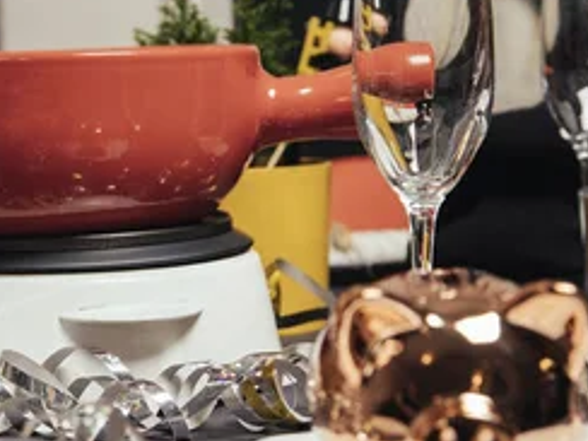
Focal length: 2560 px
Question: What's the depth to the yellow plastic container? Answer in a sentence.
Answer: The yellow plastic container appears at a camera distance of 126.3 centimeters.

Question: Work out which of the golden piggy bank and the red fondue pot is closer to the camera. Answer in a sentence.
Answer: Of the golden piggy bank and the red fondue pot, the camera is closer to the golden piggy bank.

